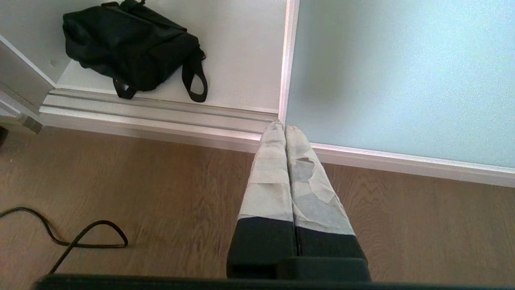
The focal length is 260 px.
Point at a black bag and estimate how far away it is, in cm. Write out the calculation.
Position in the image: (126, 42)
Opposite edges: (65, 46), (203, 52)
Size in the image = sqrt((203 - 65)**2 + (52 - 46)**2) = 138 px
Real size ~ 39.7 cm
Distance from the camera = focal length * real size / size in the image = 260 * 39.7 / 138 = 74.8 cm
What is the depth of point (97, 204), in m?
0.713
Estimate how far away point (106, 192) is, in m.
0.727
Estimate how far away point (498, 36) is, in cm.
35.2
